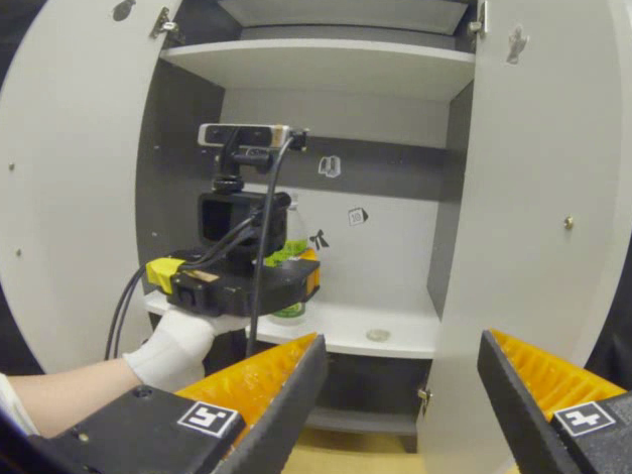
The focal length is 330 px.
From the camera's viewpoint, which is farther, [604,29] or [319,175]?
[319,175]

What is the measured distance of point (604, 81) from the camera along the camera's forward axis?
92 mm

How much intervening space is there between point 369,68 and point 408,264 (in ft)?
1.432

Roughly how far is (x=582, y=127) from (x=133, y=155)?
1.696 ft

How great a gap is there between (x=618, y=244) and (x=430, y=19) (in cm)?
59.0

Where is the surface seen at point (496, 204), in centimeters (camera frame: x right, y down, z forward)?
(15.8, -3.2, 25.1)

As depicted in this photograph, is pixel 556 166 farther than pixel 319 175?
No

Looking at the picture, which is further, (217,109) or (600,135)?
(217,109)

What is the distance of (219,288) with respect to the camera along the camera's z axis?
256 mm

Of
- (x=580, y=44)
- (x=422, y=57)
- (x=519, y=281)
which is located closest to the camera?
(x=580, y=44)

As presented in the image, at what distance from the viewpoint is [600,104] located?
0.100 m

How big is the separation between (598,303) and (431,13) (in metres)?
0.590

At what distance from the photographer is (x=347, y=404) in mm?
581

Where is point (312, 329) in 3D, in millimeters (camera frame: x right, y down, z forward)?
(-10, 154, 461)

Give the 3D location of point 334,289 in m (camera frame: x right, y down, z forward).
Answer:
(0.033, 0.117, 0.625)

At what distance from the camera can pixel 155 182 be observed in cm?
48.8

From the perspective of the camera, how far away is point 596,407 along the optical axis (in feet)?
0.171

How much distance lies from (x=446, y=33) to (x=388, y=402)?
877 mm

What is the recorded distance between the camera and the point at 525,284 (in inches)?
7.29

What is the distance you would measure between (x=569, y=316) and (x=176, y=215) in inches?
23.72

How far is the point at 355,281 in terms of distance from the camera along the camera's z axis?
67.8 centimetres

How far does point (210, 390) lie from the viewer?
101mm

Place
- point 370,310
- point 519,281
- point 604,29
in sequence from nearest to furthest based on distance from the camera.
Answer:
point 604,29 → point 519,281 → point 370,310
